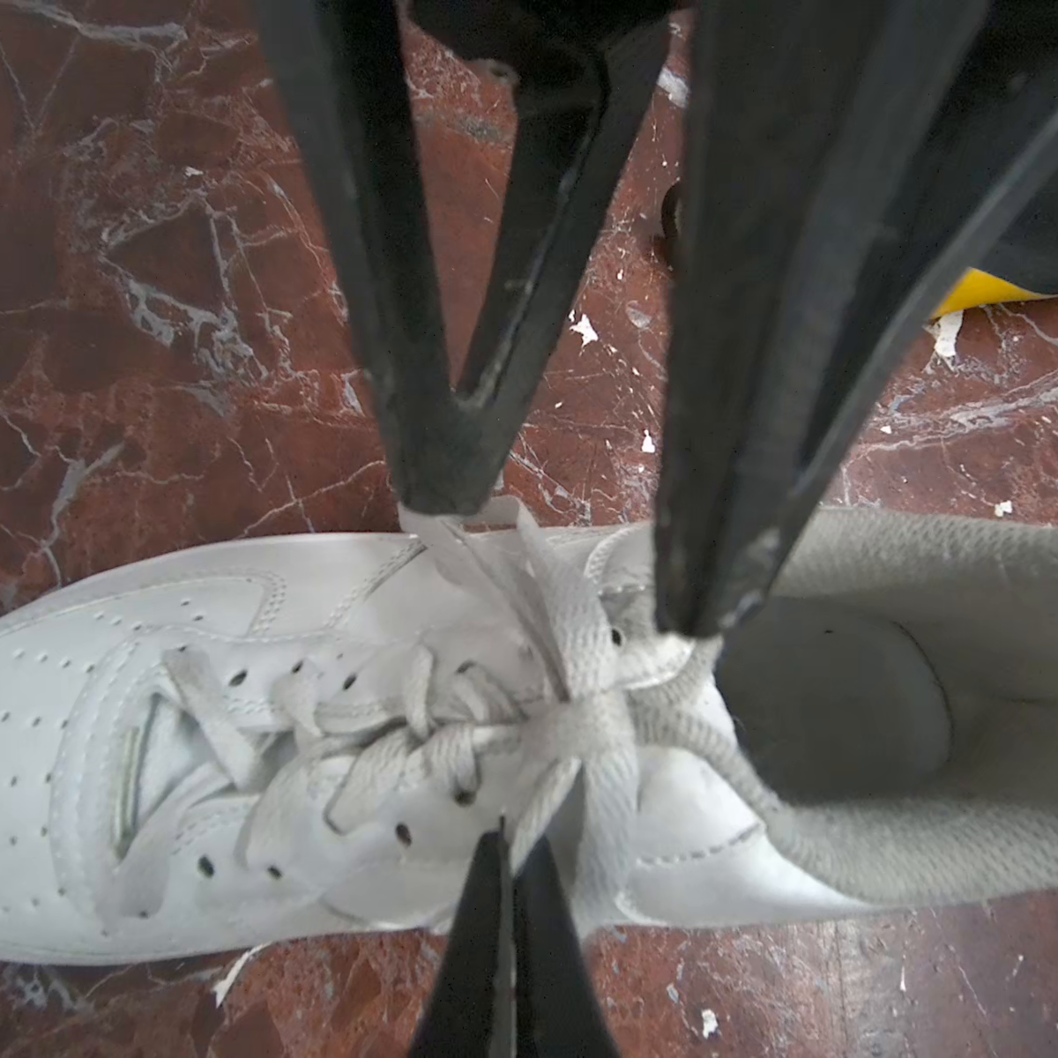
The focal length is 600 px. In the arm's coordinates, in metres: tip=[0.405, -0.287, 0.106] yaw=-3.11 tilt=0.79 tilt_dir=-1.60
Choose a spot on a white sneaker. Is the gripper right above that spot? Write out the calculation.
White sneaker: pixel (222, 755)
Spot straight below the gripper: (493, 806)
Offset right in the picture ≈ -0.053 m
Offset up in the picture ≈ 0.017 m
Picture right, in the arm's axes = (cos(yaw), sin(yaw)) = (cos(-3.11), sin(-3.11)) = (-1.000, -0.032)
Picture up, in the arm's axes = (-sin(yaw), cos(yaw)) = (0.032, -1.000)
Move = offset right · picture right + offset up · picture up = -0.053 · (-1.000, -0.032) + 0.017 · (0.032, -1.000) = (0.054, -0.015) m
Target = tip + move = (0.405, -0.287) + (0.054, -0.015) = (0.459, -0.302) m
Length of the move = √(0.054² + (-0.015)²) = 0.056 m
Lined up (within 0.02 m)? 0.056 ≥ 0.02, so no
